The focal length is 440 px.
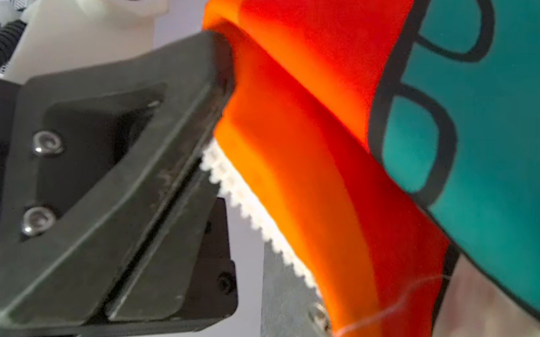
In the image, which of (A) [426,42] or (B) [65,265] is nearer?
(A) [426,42]

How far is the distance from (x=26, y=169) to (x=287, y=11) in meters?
0.087

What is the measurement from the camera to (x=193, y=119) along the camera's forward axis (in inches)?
4.04

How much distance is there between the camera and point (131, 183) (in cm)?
11.1

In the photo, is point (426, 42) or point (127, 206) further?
point (127, 206)

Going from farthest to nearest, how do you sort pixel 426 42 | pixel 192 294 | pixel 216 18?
1. pixel 192 294
2. pixel 216 18
3. pixel 426 42

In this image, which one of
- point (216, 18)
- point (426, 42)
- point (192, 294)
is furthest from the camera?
point (192, 294)

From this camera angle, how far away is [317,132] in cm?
8.6

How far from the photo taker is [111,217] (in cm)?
11.4

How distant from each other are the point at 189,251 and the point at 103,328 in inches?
1.35

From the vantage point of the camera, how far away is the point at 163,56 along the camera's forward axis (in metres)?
0.114

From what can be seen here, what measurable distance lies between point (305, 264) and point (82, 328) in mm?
84

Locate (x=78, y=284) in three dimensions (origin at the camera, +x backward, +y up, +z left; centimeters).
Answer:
(-12.4, -2.6, 4.4)

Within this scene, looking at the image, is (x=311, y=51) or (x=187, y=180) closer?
(x=311, y=51)

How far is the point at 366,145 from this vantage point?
80 millimetres

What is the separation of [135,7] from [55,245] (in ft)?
0.326

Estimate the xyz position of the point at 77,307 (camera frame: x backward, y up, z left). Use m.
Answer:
(-0.129, -0.033, 0.046)

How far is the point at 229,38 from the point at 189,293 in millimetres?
86

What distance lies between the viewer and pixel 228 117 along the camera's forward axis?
0.326 ft

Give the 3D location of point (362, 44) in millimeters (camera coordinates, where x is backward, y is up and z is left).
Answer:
(-84, 23, -18)

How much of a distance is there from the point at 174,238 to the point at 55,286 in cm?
2.8

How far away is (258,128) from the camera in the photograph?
9.1 centimetres

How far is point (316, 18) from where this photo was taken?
0.087 metres
